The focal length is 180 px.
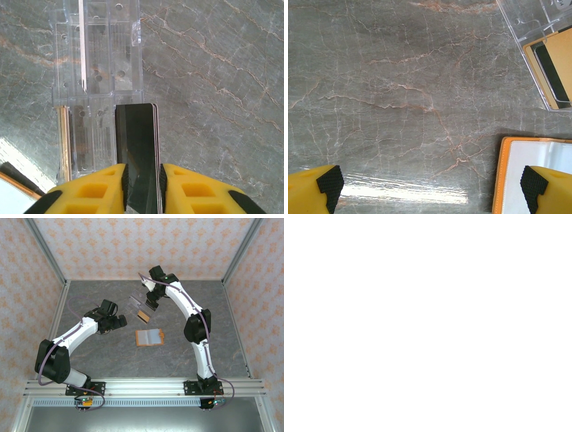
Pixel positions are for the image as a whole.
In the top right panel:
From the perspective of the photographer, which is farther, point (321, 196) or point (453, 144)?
point (453, 144)

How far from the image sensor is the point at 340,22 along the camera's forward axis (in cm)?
15.9

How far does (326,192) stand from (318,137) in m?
0.099

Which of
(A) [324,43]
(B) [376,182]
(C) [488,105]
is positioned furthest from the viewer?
(C) [488,105]

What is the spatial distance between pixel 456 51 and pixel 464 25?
2.8 centimetres

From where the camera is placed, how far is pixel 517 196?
0.217 metres

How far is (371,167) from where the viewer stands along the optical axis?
0.179 metres

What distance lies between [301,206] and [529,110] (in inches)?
9.11

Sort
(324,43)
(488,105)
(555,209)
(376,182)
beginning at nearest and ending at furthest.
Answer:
(555,209) → (324,43) → (376,182) → (488,105)

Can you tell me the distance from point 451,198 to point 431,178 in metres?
0.036

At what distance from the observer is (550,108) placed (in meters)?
0.231

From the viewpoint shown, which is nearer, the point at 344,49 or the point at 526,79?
the point at 344,49

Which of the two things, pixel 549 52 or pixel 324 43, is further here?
pixel 549 52

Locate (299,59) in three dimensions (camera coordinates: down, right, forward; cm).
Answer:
(-4.0, -11.0, 15.4)

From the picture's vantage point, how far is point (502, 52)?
205mm

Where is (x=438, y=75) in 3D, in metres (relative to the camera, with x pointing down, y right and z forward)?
(-0.032, 0.009, 0.188)

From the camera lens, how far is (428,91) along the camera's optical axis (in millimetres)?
187

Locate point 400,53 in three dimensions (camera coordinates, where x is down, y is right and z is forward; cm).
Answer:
(-5.1, -2.8, 17.6)

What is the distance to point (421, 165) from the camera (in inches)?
7.57

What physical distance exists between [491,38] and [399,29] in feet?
0.324

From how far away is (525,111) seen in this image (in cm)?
22.1

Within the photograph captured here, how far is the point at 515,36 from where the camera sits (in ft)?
0.681

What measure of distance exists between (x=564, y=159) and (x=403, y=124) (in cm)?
20.6
